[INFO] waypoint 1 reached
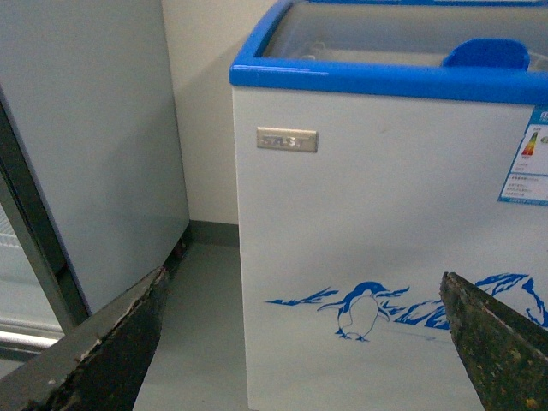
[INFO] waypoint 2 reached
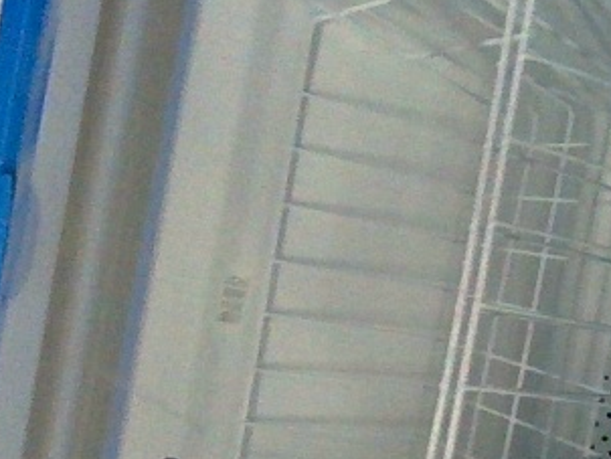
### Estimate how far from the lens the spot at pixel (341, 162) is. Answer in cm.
Depth: 56.1 cm.

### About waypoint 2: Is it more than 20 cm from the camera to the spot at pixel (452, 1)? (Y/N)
Y

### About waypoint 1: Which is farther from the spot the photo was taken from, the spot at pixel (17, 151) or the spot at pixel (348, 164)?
the spot at pixel (17, 151)

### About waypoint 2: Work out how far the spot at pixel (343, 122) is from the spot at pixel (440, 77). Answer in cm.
Just about 7.9 cm.

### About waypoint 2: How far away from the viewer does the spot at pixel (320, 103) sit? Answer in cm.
About 55.1 cm from the camera.

